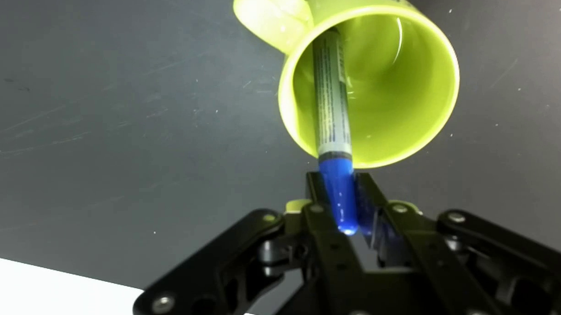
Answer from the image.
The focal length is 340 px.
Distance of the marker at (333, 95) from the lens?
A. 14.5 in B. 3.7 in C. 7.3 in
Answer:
C.
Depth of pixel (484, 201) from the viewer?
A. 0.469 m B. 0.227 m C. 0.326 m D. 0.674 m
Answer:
C.
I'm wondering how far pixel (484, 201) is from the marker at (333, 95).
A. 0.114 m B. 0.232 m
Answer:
B.
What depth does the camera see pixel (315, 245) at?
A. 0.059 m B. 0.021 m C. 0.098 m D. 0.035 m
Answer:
C.
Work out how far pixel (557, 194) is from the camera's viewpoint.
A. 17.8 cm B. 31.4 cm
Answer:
B.
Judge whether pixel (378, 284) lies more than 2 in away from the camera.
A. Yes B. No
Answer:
A.
